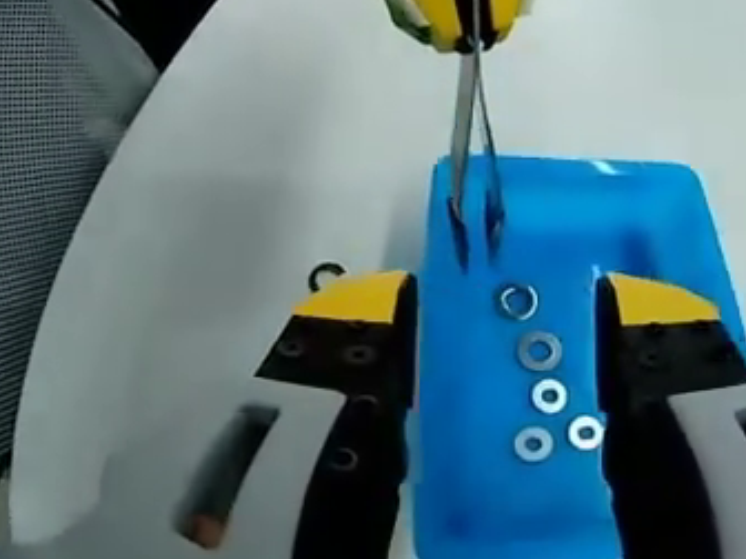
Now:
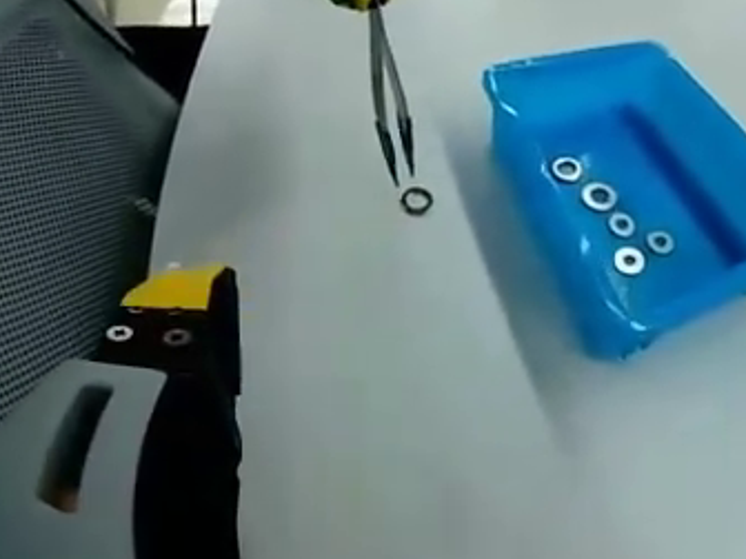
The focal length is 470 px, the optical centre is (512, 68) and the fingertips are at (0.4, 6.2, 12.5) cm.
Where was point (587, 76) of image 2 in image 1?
[598, 189]
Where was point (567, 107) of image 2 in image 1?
[560, 220]
